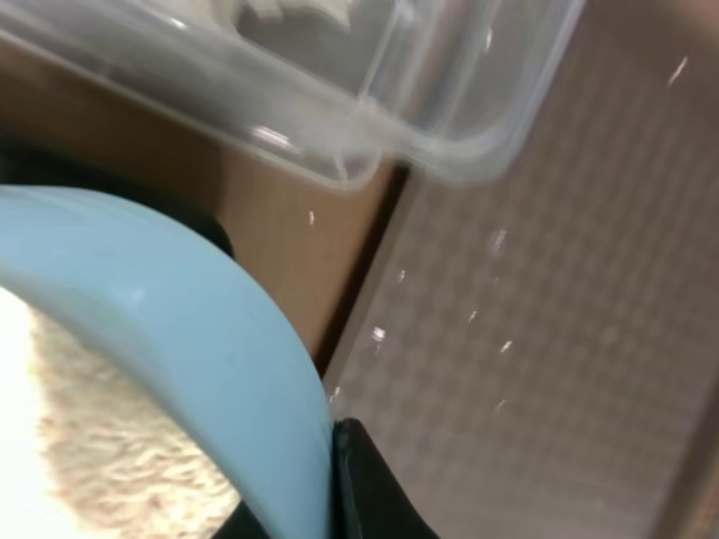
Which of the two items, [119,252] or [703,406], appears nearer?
[119,252]

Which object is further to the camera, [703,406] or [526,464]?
[703,406]

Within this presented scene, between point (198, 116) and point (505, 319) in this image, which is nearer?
point (198, 116)

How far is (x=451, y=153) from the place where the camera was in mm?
254

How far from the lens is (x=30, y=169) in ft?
0.592

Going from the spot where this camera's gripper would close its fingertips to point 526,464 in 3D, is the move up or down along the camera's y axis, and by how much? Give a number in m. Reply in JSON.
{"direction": "down", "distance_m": 0.086}

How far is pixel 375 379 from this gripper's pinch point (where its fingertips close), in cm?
16.4

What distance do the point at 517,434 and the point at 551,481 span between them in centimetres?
4.7

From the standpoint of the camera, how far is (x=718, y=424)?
1.220ft

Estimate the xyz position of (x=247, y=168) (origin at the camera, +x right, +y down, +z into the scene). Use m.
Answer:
(-0.051, -0.045, 0.215)

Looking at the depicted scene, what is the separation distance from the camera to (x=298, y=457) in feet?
0.235

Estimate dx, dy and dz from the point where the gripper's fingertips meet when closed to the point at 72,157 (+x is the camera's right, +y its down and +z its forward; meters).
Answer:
(-0.107, -0.079, 0.091)

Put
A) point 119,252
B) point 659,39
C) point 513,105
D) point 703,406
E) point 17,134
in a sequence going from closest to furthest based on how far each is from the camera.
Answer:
point 119,252
point 17,134
point 513,105
point 659,39
point 703,406

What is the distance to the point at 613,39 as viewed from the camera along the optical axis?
283 millimetres

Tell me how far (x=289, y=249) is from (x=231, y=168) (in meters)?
0.046

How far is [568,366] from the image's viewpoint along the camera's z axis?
1.011 feet

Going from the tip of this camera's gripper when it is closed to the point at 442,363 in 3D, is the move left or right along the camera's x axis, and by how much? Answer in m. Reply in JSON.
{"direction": "right", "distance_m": 0.054}

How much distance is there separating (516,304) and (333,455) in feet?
0.722

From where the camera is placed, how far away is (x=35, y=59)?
0.578ft

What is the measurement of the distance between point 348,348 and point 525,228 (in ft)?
0.395

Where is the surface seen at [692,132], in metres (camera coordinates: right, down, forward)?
(0.206, -0.085, 0.318)

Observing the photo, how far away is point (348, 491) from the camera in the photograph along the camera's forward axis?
0.065 m

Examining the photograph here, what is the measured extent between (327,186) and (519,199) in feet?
0.365

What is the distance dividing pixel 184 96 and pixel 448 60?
129mm

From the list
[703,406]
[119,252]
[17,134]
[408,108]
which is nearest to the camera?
[119,252]

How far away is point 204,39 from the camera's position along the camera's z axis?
199 millimetres

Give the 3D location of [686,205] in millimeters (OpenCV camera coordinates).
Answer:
(208, -41, 327)
